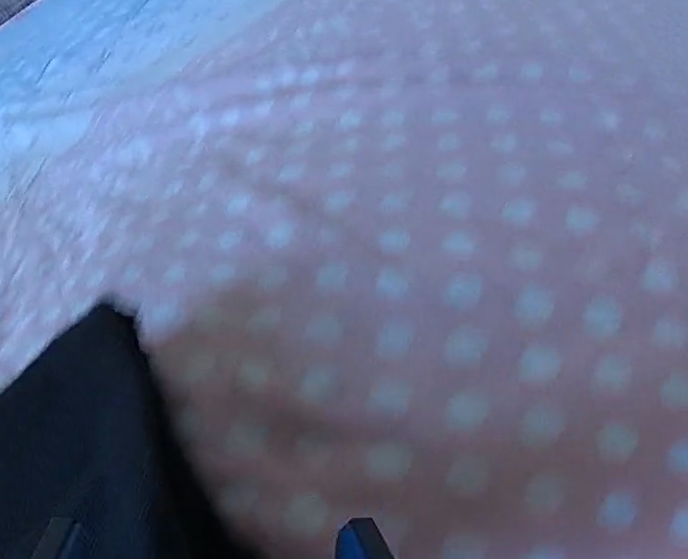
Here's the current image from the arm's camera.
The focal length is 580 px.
Depth to the spot at pixel (344,237), please. Measure in millimetres. Tell me briefly. Answer: Maybe 205 mm.
What is the direct line distance between the spot at pixel (158,253) and the spot at pixel (663,377)? Measure in millimetres. Tell me briefly. Answer: The distance is about 195 mm.
Nearer to camera: the spot at pixel (328,255), or the spot at pixel (323,142)? Tell me briefly. Answer: The spot at pixel (328,255) is closer to the camera.
How far is the spot at pixel (522,122) from where the picture was taken? Measure in millimetres. Tell me briefly. Answer: Looks like 223 mm.
